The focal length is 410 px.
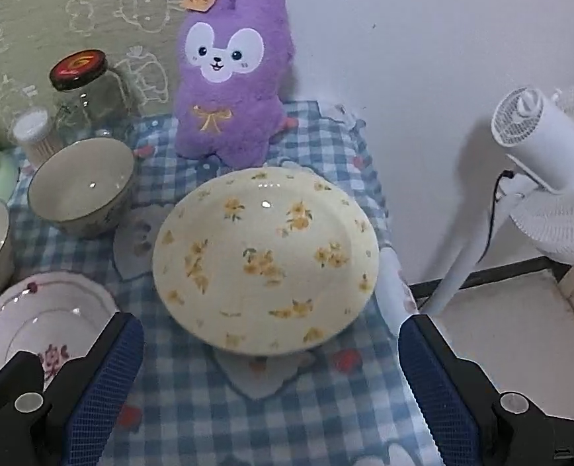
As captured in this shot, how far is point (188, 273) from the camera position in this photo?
366mm

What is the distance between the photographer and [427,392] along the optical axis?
93mm

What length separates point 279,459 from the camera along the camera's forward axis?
0.936ft

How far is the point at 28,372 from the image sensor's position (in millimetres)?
118

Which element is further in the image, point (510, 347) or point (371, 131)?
point (510, 347)

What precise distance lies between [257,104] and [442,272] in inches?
32.47

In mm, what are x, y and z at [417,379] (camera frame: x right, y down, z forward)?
(35, 39, 100)

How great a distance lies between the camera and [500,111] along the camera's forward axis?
50.2 cm

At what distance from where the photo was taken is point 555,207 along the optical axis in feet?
1.680

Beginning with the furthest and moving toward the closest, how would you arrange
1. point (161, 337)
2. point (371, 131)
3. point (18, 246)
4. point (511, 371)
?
point (511, 371), point (371, 131), point (18, 246), point (161, 337)

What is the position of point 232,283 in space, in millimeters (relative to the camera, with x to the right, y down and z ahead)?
(-51, 48, 381)

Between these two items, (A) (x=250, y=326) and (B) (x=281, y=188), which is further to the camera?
(B) (x=281, y=188)

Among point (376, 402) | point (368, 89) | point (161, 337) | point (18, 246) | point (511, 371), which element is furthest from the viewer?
point (511, 371)

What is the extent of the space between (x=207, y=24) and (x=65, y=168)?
0.230m

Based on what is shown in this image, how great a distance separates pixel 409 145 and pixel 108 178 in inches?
19.36

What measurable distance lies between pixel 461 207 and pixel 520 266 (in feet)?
1.711

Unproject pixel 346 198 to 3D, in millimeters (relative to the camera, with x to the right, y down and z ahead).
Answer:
(60, -35, 411)

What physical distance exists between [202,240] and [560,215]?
0.498m

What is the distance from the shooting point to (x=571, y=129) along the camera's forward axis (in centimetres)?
44.1

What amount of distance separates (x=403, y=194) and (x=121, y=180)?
546 millimetres

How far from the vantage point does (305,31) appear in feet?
1.590

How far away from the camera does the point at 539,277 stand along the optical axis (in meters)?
1.207

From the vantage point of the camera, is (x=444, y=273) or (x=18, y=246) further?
(x=444, y=273)
